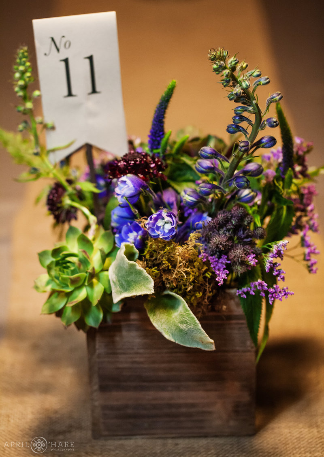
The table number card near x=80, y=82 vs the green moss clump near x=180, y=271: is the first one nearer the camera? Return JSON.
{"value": false}
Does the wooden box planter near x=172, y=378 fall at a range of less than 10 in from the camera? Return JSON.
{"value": false}
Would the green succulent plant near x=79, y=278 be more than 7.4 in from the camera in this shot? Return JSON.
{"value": true}
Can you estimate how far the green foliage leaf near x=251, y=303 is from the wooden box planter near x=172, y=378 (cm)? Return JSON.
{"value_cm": 9.2}
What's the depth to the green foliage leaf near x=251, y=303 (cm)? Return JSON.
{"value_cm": 45.2}
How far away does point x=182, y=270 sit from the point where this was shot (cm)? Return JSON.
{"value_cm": 43.3}
